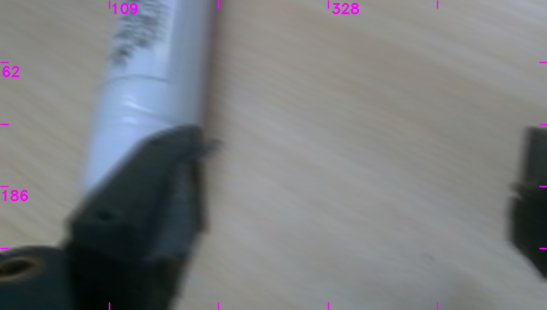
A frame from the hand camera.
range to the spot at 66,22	8.0 inches.
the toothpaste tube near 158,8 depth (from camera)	6.1 inches.
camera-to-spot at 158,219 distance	3.1 inches.
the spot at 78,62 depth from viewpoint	7.6 inches.
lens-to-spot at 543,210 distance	3.3 inches.
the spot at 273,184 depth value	6.2 inches.
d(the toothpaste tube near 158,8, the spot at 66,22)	2.7 inches.
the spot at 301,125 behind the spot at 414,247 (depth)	1.0 inches.
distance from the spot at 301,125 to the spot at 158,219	3.6 inches.
